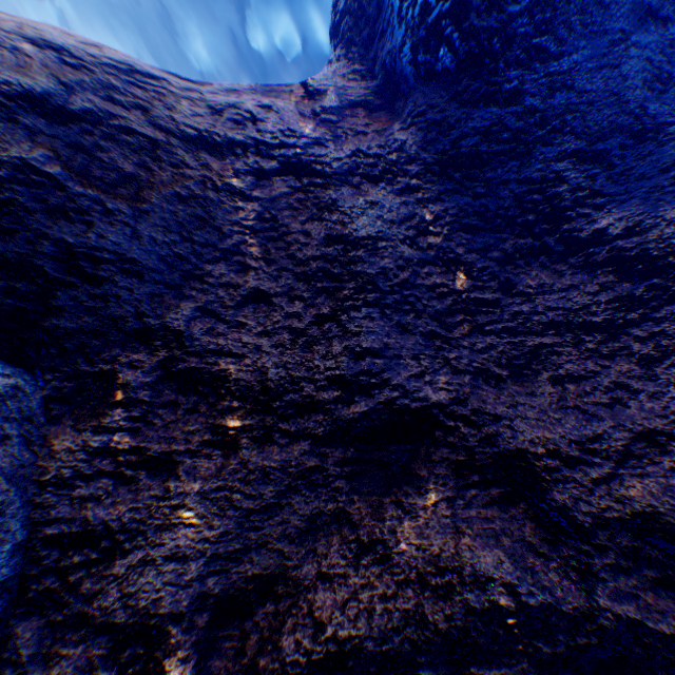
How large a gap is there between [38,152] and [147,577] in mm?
2195

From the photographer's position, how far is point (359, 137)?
8.77 feet

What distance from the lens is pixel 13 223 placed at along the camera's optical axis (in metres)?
1.71

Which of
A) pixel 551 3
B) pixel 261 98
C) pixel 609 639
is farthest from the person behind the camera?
pixel 261 98

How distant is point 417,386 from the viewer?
2.05 metres

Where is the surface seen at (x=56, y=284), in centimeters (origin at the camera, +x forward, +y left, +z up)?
(181, 151, 29)

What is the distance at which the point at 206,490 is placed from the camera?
1.83 metres

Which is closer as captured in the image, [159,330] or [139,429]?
[139,429]

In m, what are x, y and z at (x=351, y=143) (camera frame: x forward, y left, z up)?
(2.64, -0.11, 1.51)

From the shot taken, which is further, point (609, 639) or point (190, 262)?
point (190, 262)

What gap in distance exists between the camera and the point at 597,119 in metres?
2.20

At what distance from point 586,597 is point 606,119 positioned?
273cm

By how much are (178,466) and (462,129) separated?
286 cm

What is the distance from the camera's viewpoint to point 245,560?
69.0 inches

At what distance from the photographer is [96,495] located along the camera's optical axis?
5.56 ft

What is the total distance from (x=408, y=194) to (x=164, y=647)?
293cm

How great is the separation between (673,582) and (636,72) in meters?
2.91

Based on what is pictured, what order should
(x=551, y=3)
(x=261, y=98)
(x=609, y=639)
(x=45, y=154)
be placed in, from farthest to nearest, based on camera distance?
(x=261, y=98) → (x=551, y=3) → (x=45, y=154) → (x=609, y=639)

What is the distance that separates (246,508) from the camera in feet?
5.95

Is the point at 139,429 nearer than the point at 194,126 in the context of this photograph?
Yes

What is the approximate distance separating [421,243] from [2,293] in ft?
8.01

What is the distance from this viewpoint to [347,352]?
209 cm

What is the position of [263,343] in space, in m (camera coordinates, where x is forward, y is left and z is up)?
(2.12, 0.47, -0.04)
